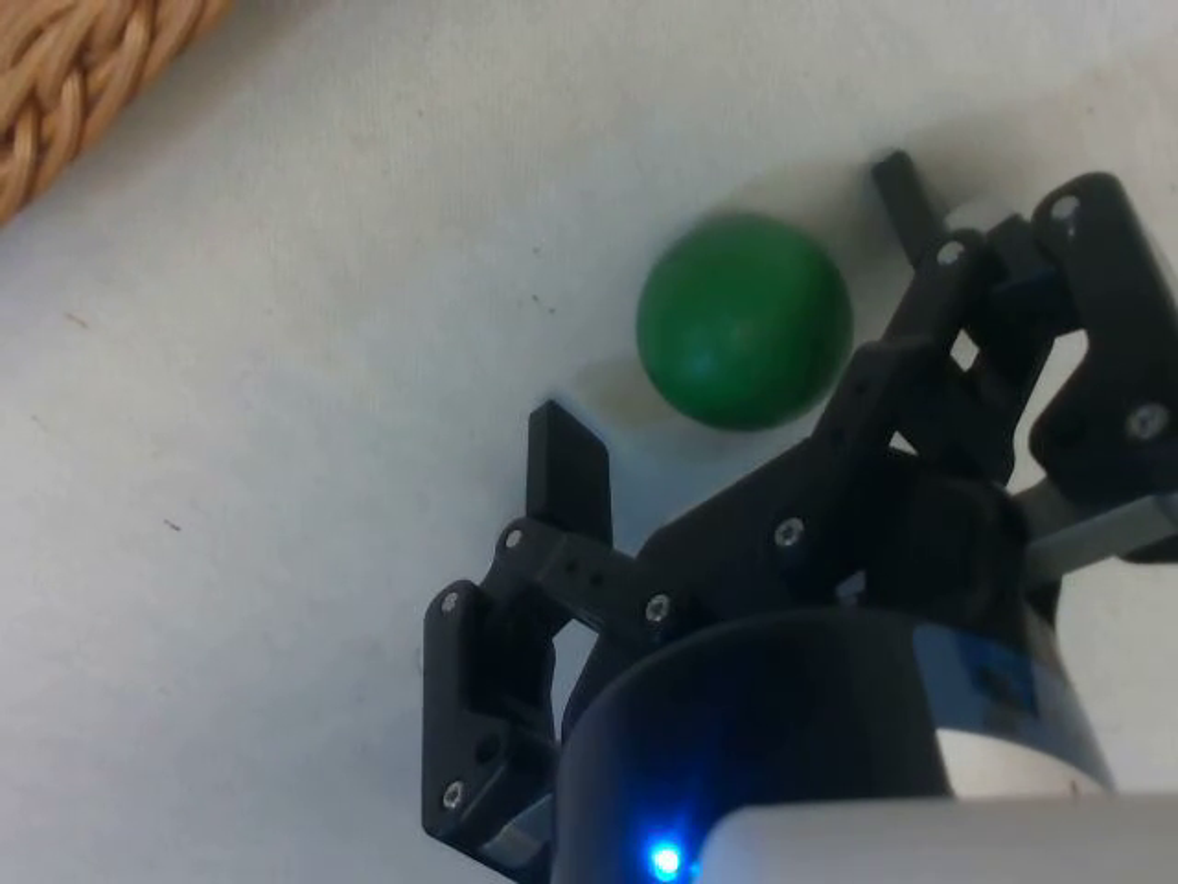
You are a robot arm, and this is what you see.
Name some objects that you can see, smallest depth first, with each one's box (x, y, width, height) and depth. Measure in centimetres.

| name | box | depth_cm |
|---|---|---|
| brown wicker basket | [0, 0, 234, 227] | 14.5 |
| green ball | [637, 215, 215, 214] | 21.0 |

